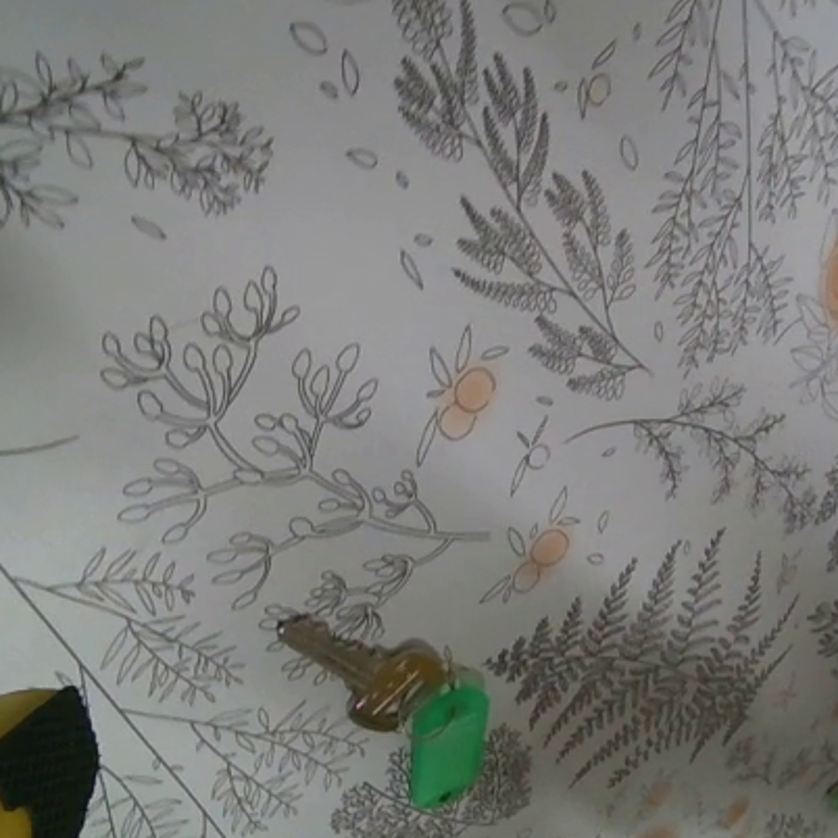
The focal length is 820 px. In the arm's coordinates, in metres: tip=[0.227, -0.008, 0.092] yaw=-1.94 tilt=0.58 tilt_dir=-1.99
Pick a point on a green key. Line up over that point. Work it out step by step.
Green key: at (449, 724)
Going straight down, the gripper lands at: (245, 441)
Offset right in the image ≈ 0.040 m
Offset up in the image ≈ -0.097 m
Image right, in the arm's axes = (cos(yaw), sin(yaw)) = (cos(-1.94), sin(-1.94)) = (-0.361, -0.933)
Image up, in the arm's axes = (-sin(yaw), cos(yaw)) = (0.933, -0.361)
Move = offset right × image right + offset up × image up = 0.040 × (-0.361, -0.933) + (-0.097) × (0.933, -0.361) = (-0.105, -0.002) m
Goal = tip + move = (0.227, -0.008) + (-0.105, -0.002) = (0.122, -0.010) m
Distance to move = √((-0.105)² + (-0.002)²) = 0.105 m
Lined up to begin with (within 0.02 m)? 0.105 ≥ 0.02, so no
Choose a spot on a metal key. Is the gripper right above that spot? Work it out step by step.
Metal key: at (384, 678)
Going straight down, the gripper lands at: (245, 441)
Offset right in the image ≈ 0.024 m
Offset up in the image ≈ -0.074 m
Image right, in the arm's axes = (cos(yaw), sin(yaw)) = (cos(-1.94), sin(-1.94)) = (-0.361, -0.933)
Image up, in the arm's axes = (-sin(yaw), cos(yaw)) = (0.933, -0.361)
Move = offset right × image right + offset up × image up = 0.024 × (-0.361, -0.933) + (-0.074) × (0.933, -0.361) = (-0.078, 0.004) m
Goal = tip + move = (0.227, -0.008) + (-0.078, 0.004) = (0.149, -0.004) m
Distance to move = √((-0.078)² + 0.004²) = 0.078 m
Lined up (within 0.02 m)? 0.078 ≥ 0.02, so no
